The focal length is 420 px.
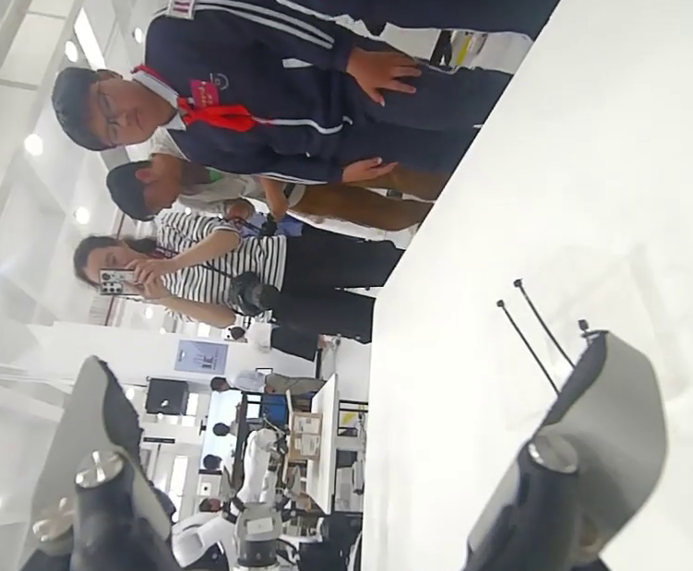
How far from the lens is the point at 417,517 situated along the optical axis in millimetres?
542

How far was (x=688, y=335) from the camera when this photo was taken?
0.687ft

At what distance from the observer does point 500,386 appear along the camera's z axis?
1.271ft

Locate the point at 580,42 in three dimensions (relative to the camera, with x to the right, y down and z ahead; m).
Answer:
(0.185, -0.186, 0.342)

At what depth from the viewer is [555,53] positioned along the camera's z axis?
1.227ft

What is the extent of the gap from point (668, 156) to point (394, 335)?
565mm

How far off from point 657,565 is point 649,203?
20.3cm

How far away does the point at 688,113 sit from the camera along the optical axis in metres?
0.23

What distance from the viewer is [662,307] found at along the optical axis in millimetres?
228

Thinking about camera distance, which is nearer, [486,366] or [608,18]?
[608,18]

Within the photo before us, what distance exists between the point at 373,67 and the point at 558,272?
0.72 metres

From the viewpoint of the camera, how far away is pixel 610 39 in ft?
1.01

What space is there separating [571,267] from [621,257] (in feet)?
0.16

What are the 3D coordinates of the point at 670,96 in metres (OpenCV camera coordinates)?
(0.188, -0.107, 0.247)

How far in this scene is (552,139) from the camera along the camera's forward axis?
362 millimetres

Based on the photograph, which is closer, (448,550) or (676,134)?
(676,134)

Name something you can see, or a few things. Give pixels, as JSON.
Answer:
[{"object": "zip ties", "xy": [543, 324]}]

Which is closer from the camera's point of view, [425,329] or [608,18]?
[608,18]
